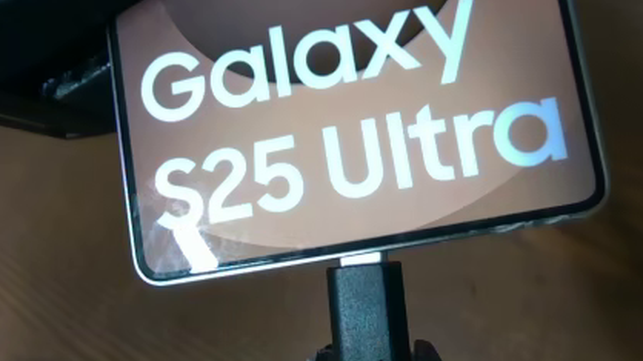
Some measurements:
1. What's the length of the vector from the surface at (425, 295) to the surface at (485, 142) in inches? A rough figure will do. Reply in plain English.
Measured in 3D, the distance from the surface at (425, 295) to the surface at (485, 142) is 9 inches.
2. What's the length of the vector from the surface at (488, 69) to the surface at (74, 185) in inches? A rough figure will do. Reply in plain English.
Measured in 3D, the distance from the surface at (488, 69) to the surface at (74, 185) is 17 inches.
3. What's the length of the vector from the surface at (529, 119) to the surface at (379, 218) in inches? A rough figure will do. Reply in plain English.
Measured in 3D, the distance from the surface at (529, 119) to the surface at (379, 218) is 1 inch.
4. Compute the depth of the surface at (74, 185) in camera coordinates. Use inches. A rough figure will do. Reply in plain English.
The camera sees the surface at (74, 185) at a depth of 17 inches.
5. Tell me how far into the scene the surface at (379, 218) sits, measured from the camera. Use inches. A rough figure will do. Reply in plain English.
In camera coordinates, the surface at (379, 218) has a depth of 3 inches.
